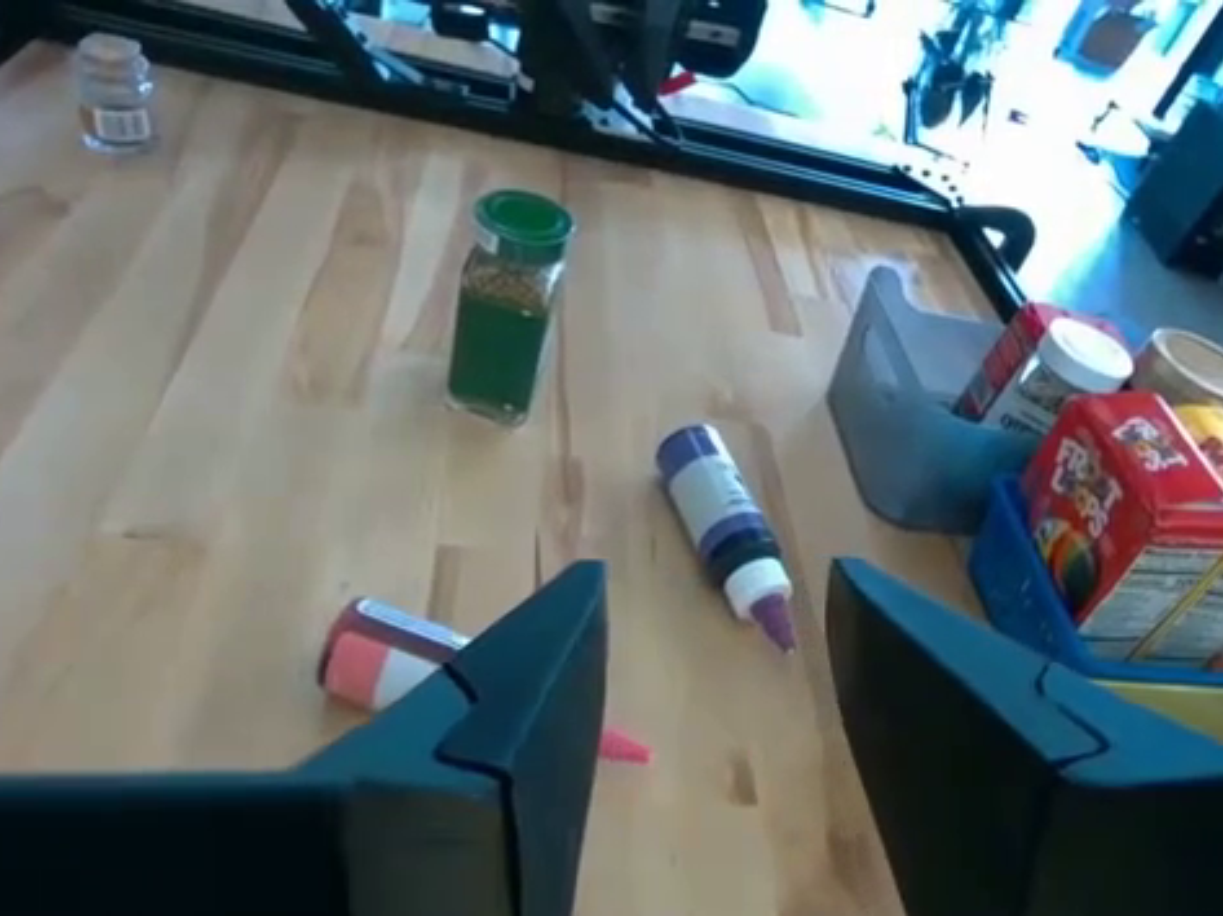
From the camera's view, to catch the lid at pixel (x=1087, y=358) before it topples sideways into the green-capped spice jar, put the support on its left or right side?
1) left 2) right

1)

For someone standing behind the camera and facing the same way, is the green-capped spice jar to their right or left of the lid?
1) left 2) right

1)

